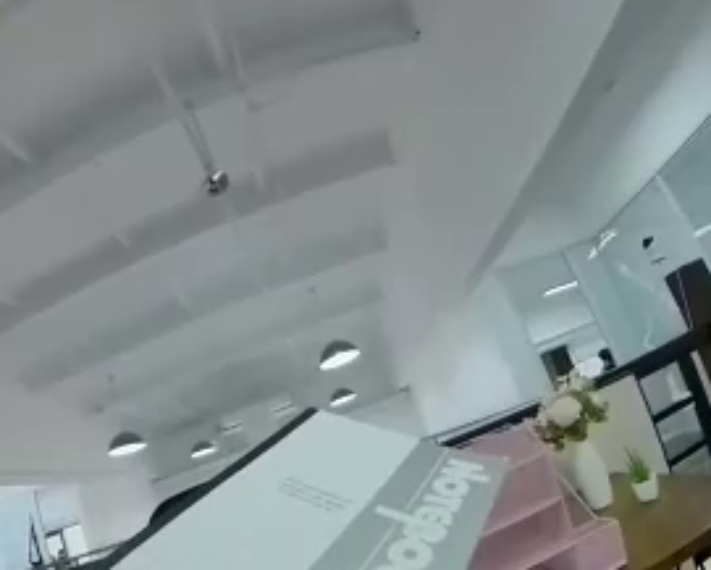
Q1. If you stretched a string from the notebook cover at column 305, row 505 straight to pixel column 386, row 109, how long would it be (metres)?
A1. Roughly 3.86 m.

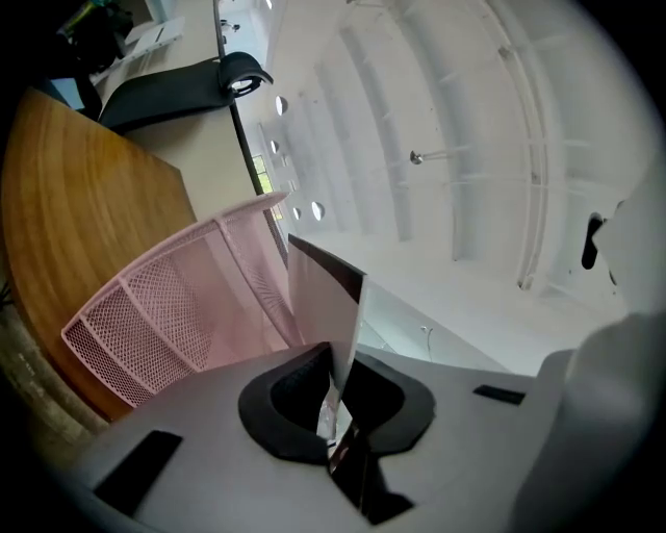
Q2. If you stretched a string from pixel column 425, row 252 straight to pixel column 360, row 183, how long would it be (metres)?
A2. Roughly 2.46 m.

